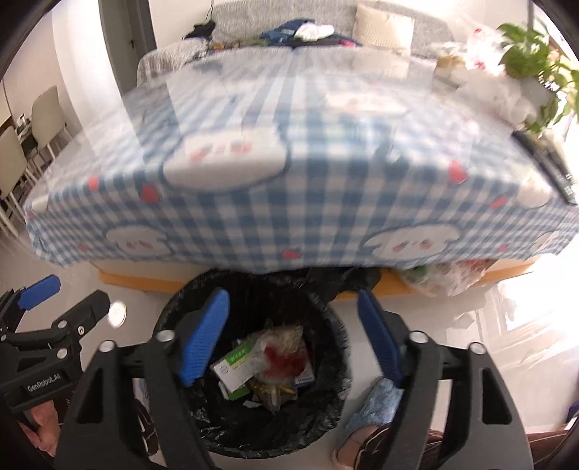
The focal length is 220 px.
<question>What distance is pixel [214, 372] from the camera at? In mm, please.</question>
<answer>Roughly 323 millimeters.</answer>
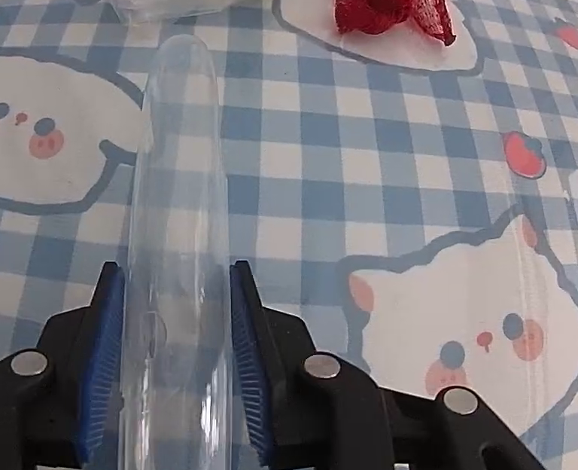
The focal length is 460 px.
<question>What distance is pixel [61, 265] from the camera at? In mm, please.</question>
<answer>Roughly 137 millimeters.</answer>
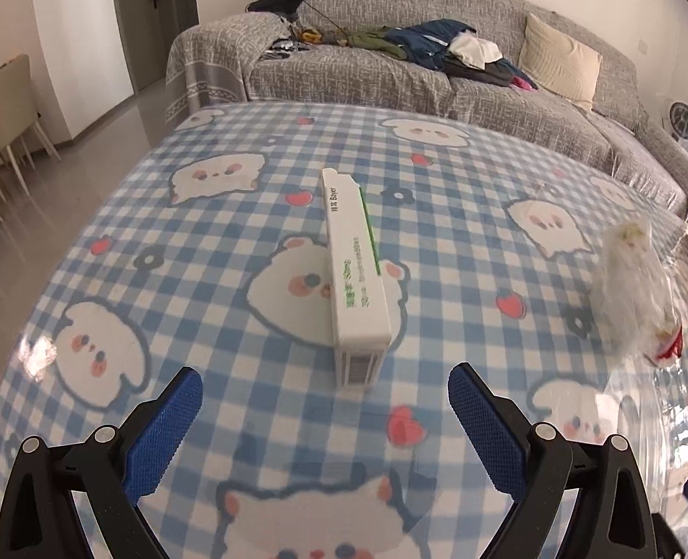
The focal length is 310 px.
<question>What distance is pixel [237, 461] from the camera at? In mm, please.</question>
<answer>Roughly 129 millimeters.</answer>
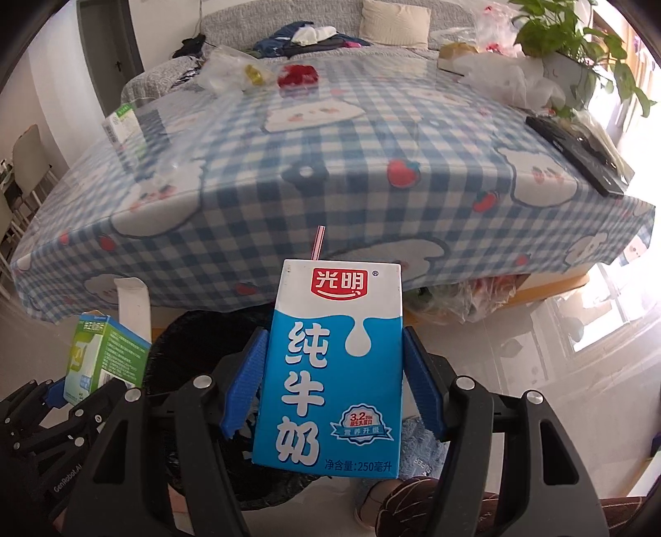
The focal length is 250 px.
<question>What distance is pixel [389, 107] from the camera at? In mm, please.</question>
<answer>Roughly 226 millimeters.</answer>
